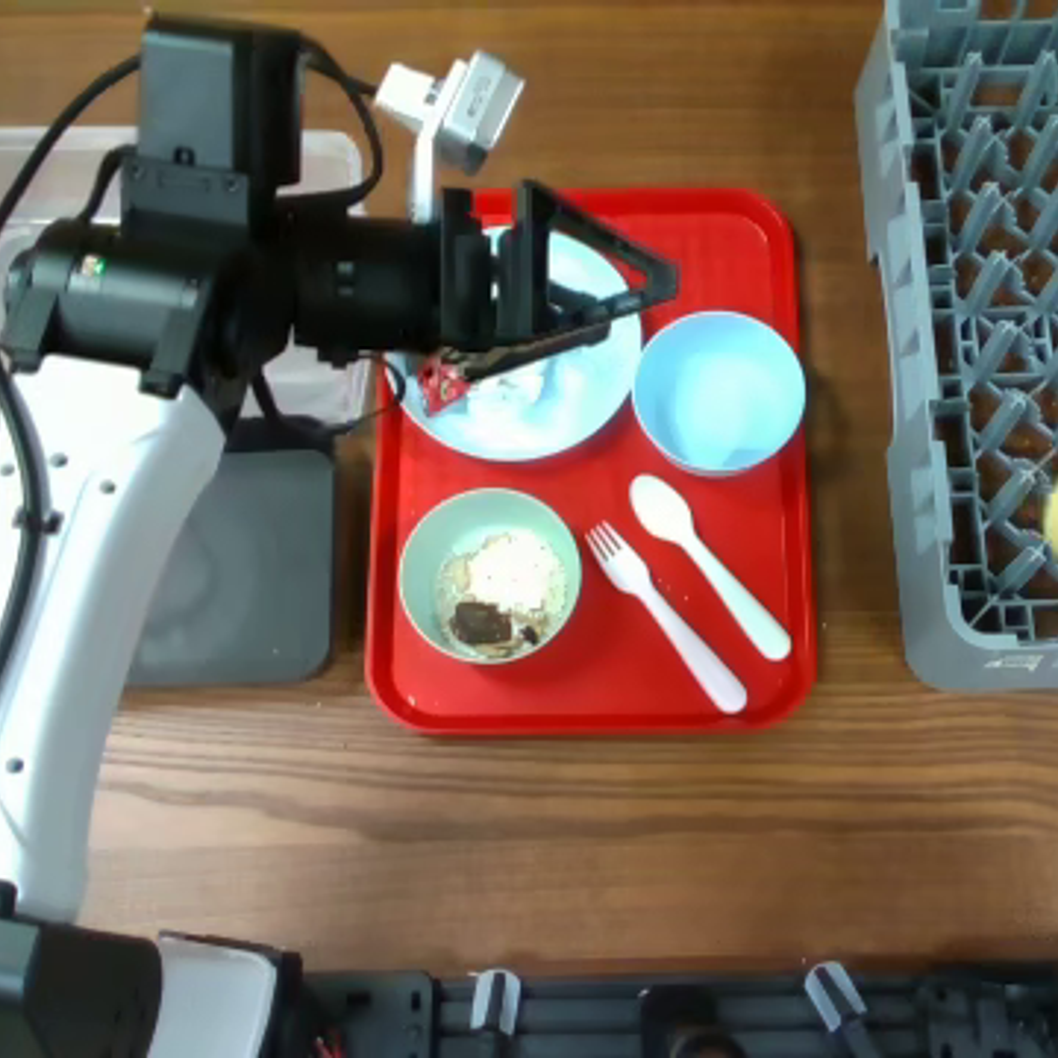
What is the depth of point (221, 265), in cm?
46.5
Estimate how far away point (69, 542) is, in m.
0.43
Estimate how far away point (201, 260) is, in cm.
46.4
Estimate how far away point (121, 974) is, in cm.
44.3
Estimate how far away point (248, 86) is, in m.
0.50
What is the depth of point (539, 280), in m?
0.53
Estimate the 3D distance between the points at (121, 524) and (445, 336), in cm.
15.3
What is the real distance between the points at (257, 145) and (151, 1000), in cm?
31.8
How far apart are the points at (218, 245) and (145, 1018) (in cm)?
27.2
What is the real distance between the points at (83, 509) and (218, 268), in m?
0.10
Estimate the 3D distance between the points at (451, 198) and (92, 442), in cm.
17.5
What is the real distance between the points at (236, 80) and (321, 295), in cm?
8.9
